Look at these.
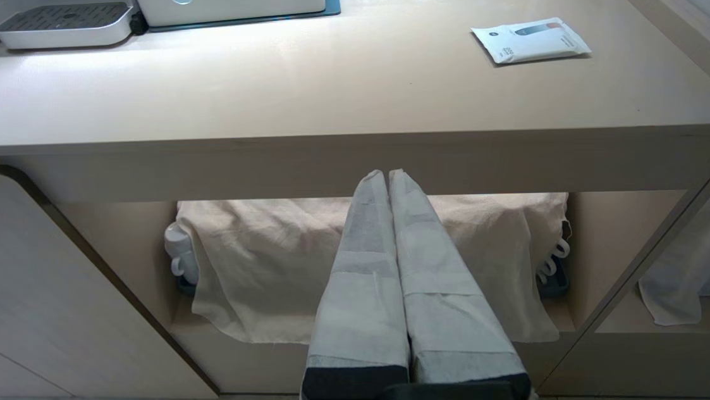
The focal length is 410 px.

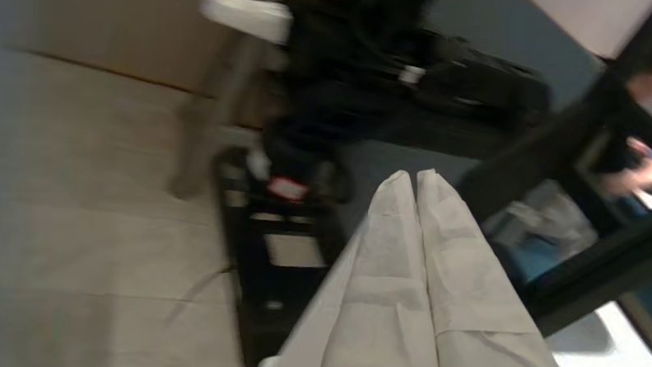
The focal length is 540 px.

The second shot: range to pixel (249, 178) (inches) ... 27.6
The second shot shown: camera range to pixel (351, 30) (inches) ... 23.4
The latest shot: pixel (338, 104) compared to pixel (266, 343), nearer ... pixel (266, 343)
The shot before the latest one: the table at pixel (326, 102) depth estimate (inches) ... 18.9
